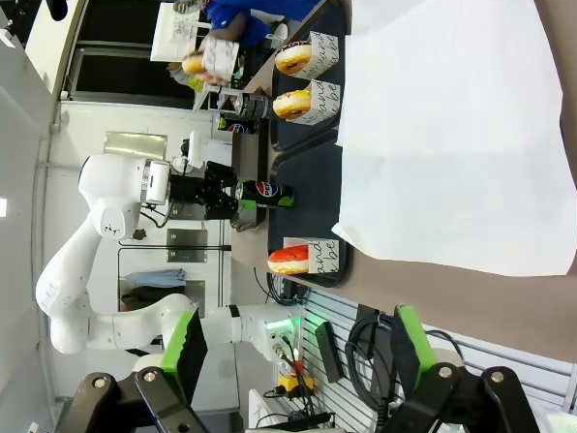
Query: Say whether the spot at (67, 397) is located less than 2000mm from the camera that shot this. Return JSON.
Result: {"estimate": false}
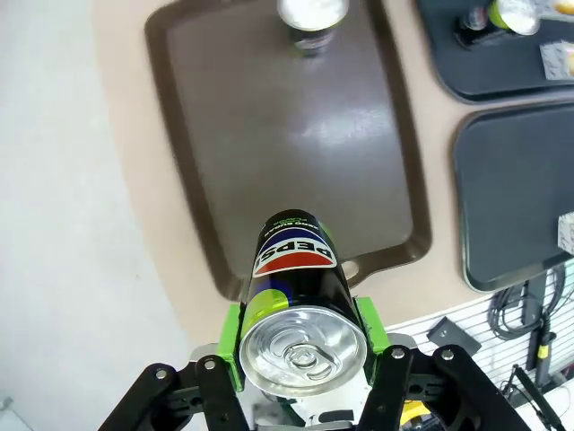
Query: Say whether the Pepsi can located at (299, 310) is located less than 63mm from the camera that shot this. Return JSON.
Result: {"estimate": false}
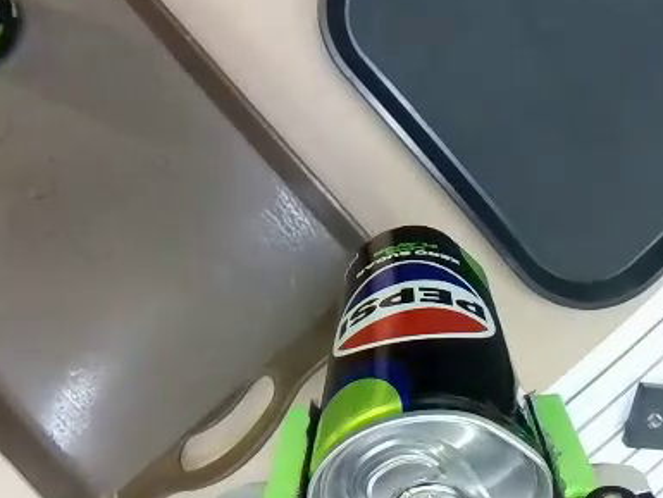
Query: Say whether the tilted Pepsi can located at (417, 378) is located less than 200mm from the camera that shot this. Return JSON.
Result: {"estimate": true}
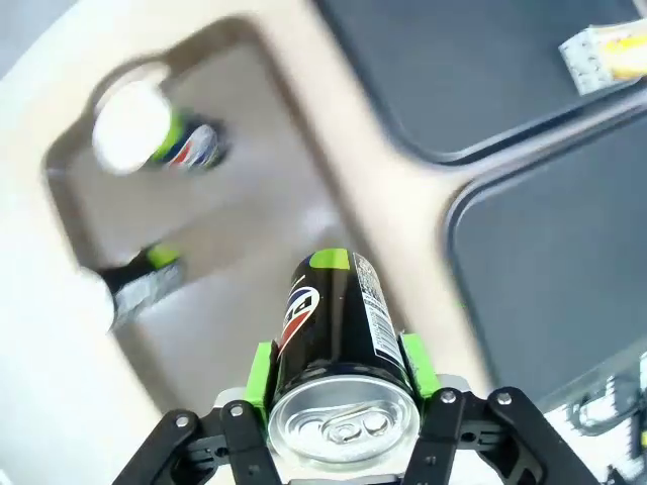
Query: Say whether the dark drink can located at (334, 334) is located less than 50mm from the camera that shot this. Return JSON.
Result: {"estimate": false}
